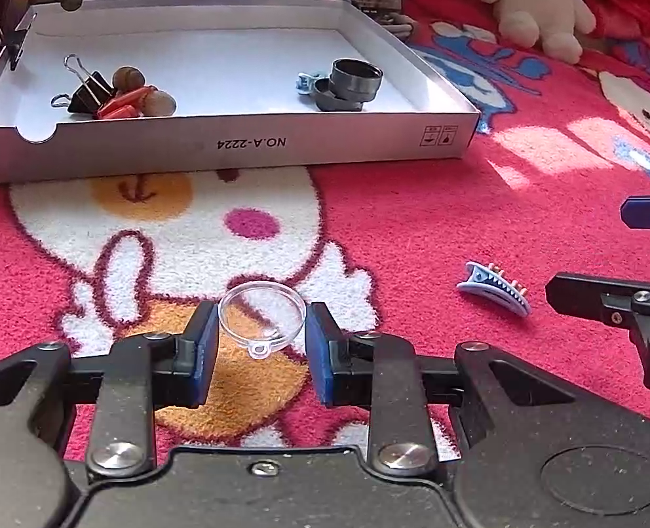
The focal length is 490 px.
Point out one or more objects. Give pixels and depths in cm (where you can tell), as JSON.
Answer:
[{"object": "clear round plastic cap", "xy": [263, 317]}, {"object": "light-blue hair clip", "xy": [497, 287], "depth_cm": 22.3}, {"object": "black binder clip", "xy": [91, 91], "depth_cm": 26.0}, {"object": "shallow white box", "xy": [229, 147], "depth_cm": 24.3}]

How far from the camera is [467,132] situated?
0.986 feet

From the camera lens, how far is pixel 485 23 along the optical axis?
1.831 ft

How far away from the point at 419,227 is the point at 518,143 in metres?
0.15

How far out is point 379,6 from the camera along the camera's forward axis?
52.3cm

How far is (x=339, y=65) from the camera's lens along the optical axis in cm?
30.9

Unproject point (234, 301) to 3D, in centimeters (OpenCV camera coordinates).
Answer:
(-3.6, 1.5, 19.6)

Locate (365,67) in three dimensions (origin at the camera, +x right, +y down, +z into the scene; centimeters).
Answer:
(3.0, -13.2, 31.3)

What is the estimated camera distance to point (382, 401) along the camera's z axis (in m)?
0.08

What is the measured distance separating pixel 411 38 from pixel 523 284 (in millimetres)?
347

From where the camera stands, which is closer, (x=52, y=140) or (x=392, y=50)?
(x=52, y=140)

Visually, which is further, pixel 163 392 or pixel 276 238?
pixel 276 238

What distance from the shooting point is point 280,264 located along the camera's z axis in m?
0.22

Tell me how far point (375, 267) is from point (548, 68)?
42.8cm

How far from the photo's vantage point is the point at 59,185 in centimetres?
22.0

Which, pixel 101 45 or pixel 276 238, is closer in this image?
pixel 276 238

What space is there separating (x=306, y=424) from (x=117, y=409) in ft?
0.34

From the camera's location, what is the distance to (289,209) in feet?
0.80
